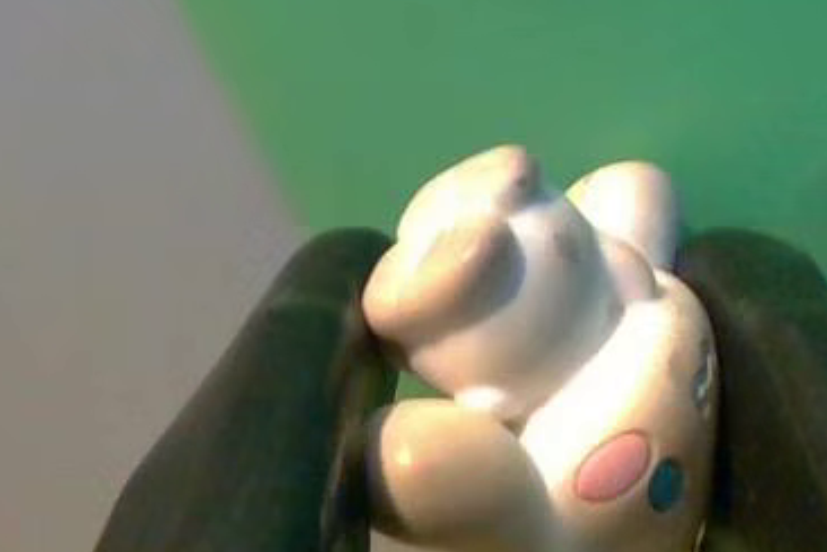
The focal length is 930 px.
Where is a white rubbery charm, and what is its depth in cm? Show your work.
Position in the image: (527, 297)
Opposite edges: (419, 377), (715, 377)
Span in pixels = 715 - 419 = 296 px
True span ~ 2.6 cm
Depth = focal length * true span / span in pixels = 930 * 2.6 / 296 = 8.2 cm
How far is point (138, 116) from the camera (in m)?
0.140
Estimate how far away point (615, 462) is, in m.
0.074
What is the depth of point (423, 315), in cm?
7.8
